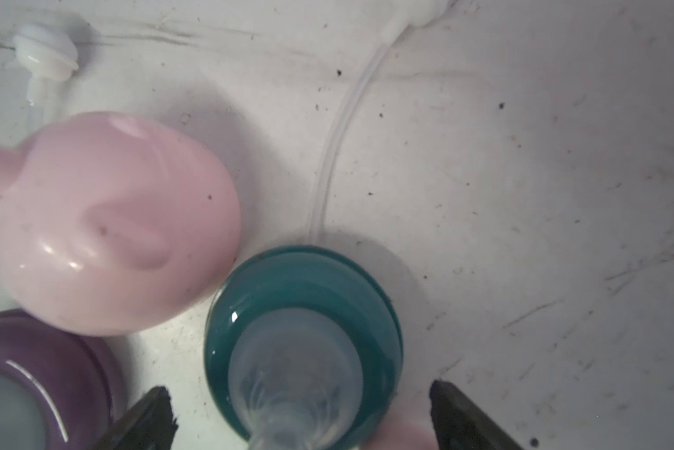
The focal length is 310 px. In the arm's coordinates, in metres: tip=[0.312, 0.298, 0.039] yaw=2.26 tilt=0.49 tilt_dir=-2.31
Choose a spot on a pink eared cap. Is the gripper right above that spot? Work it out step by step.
Pink eared cap: pixel (107, 235)
Going straight down, the gripper lands at: (299, 402)
Gap right in the image ≈ -0.043 m
Gap up in the image ≈ 0.048 m
Image right, in the arm's axes = (cos(yaw), sin(yaw)) = (cos(2.26), sin(2.26)) = (-0.636, 0.772)
Image up, in the arm's axes = (-sin(yaw), cos(yaw)) = (-0.772, -0.636)
Move = gap right · image right + gap up · image up = -0.043 · (-0.636, 0.772) + 0.048 · (-0.772, -0.636) = (-0.010, -0.064) m
New position = tip + move = (0.312, 0.298) + (-0.010, -0.064) = (0.302, 0.234) m
Length of the move = √((-0.010)² + (-0.064)²) = 0.065 m
Lined up (within 0.02 m)? 0.065 ≥ 0.02, so no
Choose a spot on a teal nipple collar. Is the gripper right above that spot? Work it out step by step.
Teal nipple collar: pixel (303, 339)
Going straight down, the gripper lands at: (299, 402)
Gap right in the image ≈ 0.002 m
Gap up in the image ≈ 0.021 m
Image right, in the arm's axes = (cos(yaw), sin(yaw)) = (cos(2.26), sin(2.26)) = (-0.636, 0.772)
Image up, in the arm's axes = (-sin(yaw), cos(yaw)) = (-0.772, -0.636)
Move = gap right · image right + gap up · image up = 0.002 · (-0.636, 0.772) + 0.021 · (-0.772, -0.636) = (-0.017, -0.012) m
New position = tip + move = (0.312, 0.298) + (-0.017, -0.012) = (0.295, 0.286) m
Length of the move = √((-0.017)² + (-0.012)²) = 0.021 m
Lined up (within 0.02 m)? 0.021 ≥ 0.02, so no
